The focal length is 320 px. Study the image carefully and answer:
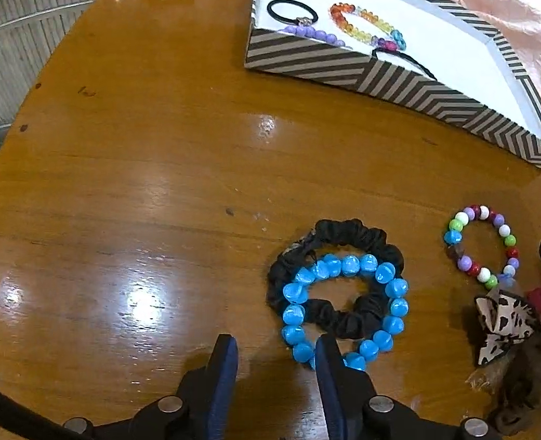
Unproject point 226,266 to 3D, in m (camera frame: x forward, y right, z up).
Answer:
(0.150, -0.021, -0.022)

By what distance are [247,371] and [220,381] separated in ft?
0.164

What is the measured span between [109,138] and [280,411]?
173mm

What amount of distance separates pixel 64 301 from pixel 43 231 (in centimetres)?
4.1

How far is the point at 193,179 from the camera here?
0.542 ft

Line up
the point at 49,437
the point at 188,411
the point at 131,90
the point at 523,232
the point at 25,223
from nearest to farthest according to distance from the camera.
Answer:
1. the point at 49,437
2. the point at 188,411
3. the point at 25,223
4. the point at 131,90
5. the point at 523,232

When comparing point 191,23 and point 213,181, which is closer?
point 213,181

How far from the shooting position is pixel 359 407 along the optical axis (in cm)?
7.1

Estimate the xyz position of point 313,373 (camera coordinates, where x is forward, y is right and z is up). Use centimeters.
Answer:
(13.6, 2.0, -7.1)

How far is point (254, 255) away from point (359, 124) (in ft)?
0.386

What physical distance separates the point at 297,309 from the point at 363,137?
12.6cm

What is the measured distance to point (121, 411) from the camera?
0.113 m

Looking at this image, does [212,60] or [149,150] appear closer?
[149,150]

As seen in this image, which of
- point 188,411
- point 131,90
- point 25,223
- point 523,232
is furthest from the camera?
point 523,232

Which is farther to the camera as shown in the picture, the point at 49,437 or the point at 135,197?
the point at 135,197

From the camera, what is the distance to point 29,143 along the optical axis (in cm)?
15.7

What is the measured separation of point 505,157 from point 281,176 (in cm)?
22.8

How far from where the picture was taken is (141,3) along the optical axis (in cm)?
23.1

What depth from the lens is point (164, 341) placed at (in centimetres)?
13.0

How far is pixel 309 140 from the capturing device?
19.0cm

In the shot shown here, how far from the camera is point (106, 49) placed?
0.199 meters

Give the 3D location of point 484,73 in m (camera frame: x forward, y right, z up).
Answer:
(0.293, 0.252, 0.188)

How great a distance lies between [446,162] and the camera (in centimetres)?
21.1
